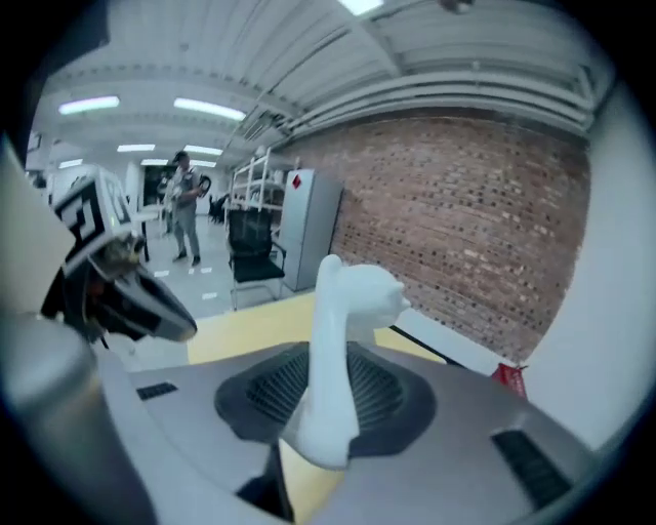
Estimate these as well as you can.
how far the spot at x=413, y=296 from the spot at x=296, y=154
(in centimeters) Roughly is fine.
I get 315 cm.
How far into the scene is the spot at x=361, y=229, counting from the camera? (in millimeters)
Estimated at 1824 mm.
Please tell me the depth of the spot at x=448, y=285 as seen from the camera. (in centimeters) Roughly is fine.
Depth: 121 cm.
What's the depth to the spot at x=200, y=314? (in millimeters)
It's roughly 1235 mm from the lens.
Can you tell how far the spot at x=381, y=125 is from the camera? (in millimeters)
It's about 1421 mm away.
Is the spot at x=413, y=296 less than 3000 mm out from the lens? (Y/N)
Y
